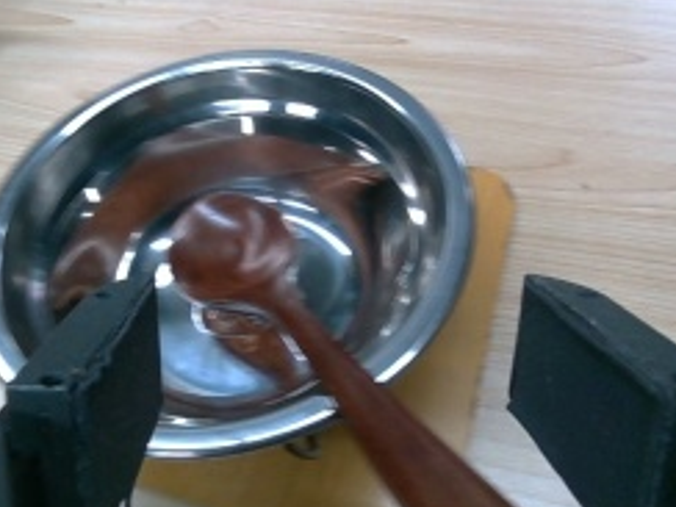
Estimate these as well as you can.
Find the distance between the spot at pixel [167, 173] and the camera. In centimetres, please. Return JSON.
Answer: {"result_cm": 20.5}
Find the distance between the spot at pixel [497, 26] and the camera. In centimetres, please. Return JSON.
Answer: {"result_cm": 28.1}
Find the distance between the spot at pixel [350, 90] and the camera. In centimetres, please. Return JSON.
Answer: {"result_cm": 19.0}
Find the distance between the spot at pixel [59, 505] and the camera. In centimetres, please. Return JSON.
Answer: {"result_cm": 6.7}
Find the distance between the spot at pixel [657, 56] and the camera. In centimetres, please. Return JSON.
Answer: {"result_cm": 26.1}
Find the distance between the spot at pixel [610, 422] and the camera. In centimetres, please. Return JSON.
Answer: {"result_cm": 7.8}
